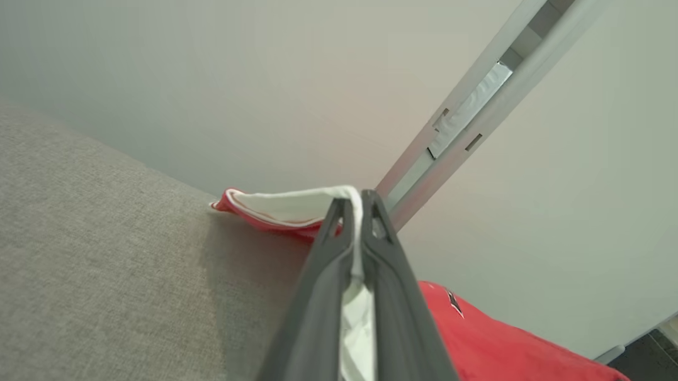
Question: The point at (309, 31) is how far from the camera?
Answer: 16.2 in.

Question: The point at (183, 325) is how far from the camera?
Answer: 6.2 in.

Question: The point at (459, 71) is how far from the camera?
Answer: 17.5 in.

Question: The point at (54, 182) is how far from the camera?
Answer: 7.0 in.

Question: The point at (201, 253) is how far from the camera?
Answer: 7.8 in.

